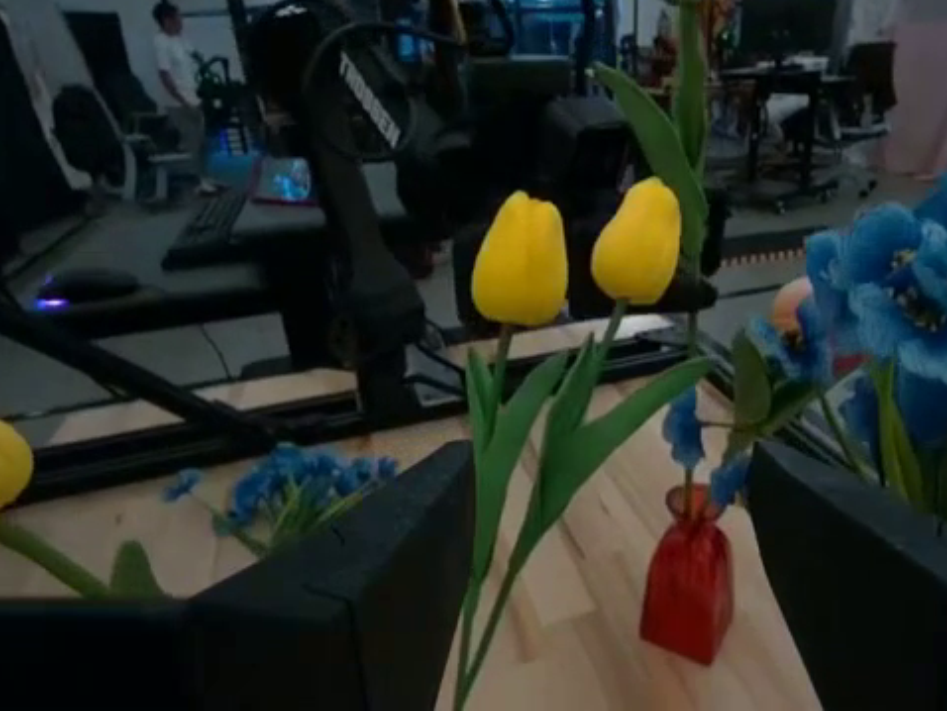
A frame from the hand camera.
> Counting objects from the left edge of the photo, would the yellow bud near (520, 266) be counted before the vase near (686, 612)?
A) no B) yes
B) yes
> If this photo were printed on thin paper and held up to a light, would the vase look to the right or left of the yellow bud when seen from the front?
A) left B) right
B) right
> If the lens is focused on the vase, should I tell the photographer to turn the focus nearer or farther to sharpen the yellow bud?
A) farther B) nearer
B) nearer
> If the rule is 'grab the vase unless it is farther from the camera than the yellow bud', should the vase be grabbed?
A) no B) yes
A) no
